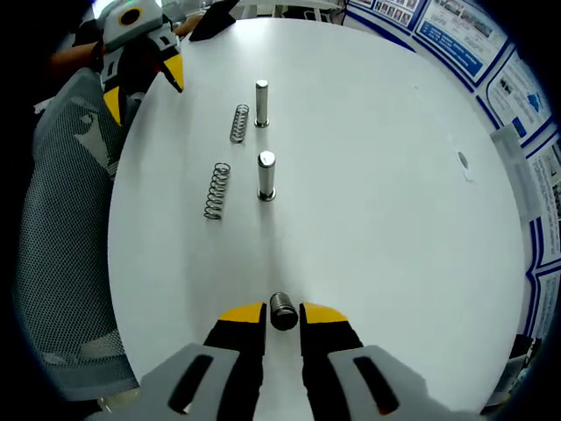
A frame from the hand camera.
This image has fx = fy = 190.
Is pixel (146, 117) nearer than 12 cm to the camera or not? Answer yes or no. No
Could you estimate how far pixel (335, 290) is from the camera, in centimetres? The camera sees pixel (335, 290) at a depth of 15.1 cm.
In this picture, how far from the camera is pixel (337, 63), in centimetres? From the viewpoint of this photo, pixel (337, 63) is 26.4 cm away.
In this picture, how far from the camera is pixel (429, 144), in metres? The estimated depth of pixel (429, 144) from the camera is 0.223 m.
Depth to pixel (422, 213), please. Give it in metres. Relative to the camera, pixel (422, 213) sits at a depth of 0.182 m.
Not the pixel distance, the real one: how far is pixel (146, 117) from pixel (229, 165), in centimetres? Going straight from pixel (146, 117) to pixel (229, 165) covers 18.4 cm.
